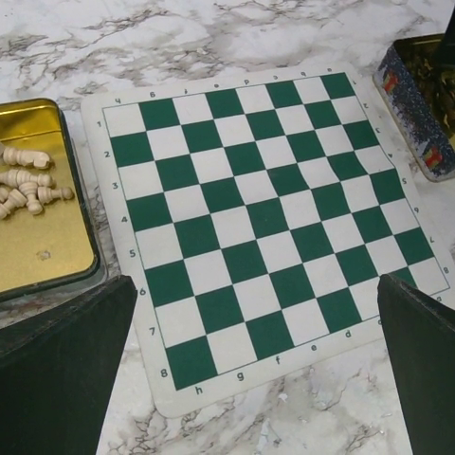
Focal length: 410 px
- the gold tray seen at x=18, y=255 lateral offset (mm; count right as positive): -218
- fingertips → the board seen at x=261, y=198 (mm): 288
- the gold tray seen at x=18, y=255 camera range (mm): 359
